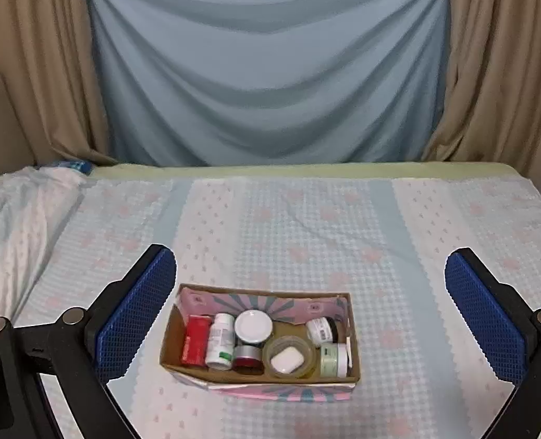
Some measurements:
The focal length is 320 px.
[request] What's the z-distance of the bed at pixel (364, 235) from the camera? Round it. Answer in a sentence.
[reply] It's about 0.76 m away.
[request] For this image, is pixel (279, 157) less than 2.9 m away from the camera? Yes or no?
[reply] Yes
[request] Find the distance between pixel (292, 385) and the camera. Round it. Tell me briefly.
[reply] Maybe 0.44 m.
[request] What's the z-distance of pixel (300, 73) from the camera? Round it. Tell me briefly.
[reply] Roughly 0.99 m from the viewpoint.
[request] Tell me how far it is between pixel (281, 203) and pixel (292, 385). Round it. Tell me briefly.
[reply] Roughly 0.52 m in a straight line.
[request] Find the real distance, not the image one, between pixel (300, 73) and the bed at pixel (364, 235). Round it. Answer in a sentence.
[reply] It's about 0.59 m.
